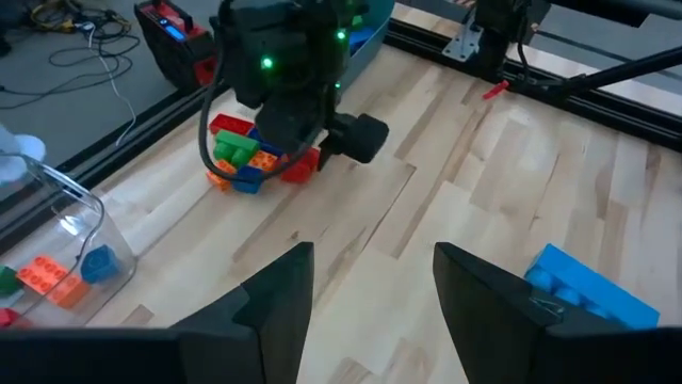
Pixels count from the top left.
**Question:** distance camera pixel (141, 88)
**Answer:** 189.3 centimetres

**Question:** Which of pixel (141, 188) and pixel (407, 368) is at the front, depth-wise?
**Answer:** Pixel (407, 368)

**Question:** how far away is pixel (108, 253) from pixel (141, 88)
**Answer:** 185.3 centimetres

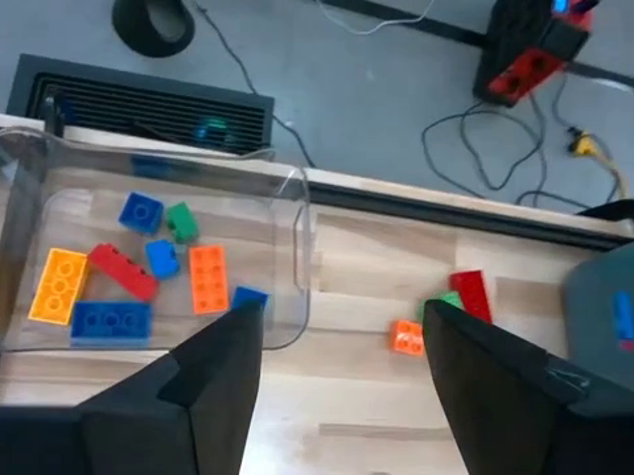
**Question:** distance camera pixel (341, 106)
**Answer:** 149.8 centimetres

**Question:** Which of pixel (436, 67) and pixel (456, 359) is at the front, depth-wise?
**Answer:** Pixel (456, 359)

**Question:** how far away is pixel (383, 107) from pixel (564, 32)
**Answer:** 58.5 centimetres

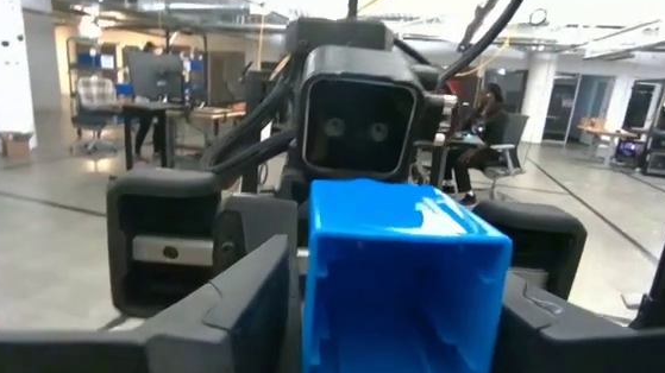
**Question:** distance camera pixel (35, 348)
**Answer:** 3.4 centimetres

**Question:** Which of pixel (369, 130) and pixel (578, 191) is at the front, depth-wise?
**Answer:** Pixel (369, 130)

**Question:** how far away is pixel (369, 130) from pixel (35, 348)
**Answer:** 13.8 centimetres

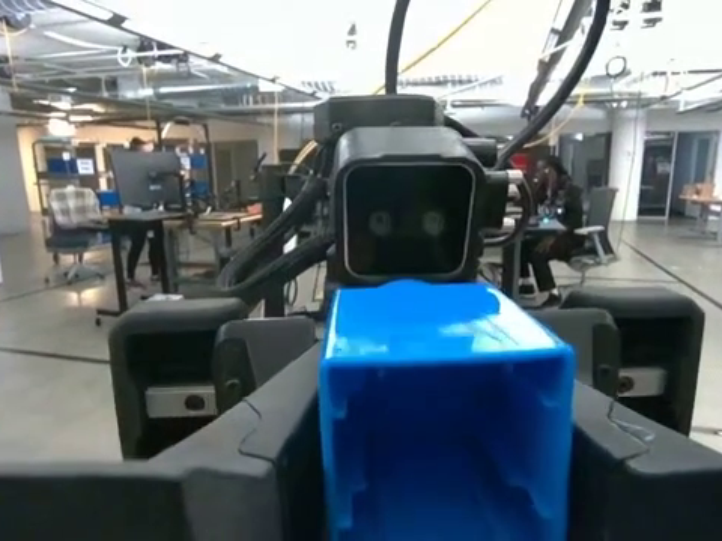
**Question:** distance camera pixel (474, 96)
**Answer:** 486.8 centimetres

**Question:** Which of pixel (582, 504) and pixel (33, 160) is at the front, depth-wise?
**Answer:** Pixel (582, 504)

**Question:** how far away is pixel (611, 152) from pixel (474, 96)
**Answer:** 186.7 centimetres

